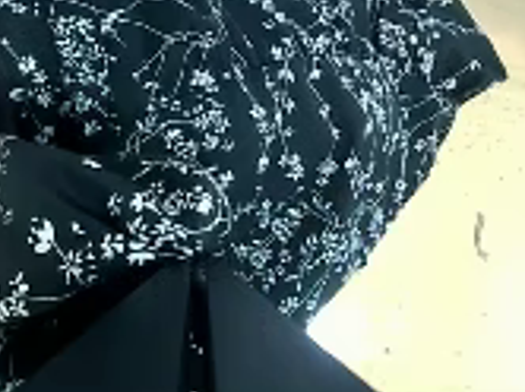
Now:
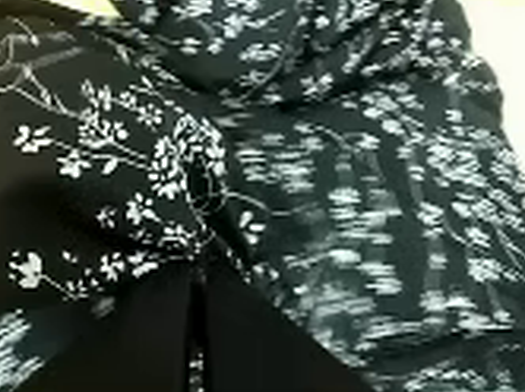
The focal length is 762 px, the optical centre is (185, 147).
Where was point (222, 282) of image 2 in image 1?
on the gripper
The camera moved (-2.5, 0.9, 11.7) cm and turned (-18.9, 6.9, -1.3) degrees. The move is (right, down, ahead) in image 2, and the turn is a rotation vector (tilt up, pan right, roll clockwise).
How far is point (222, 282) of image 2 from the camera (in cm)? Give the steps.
Match in image 1: it moves with the camera, so can't triangulate
Estimated depth ≈ 14.5 cm
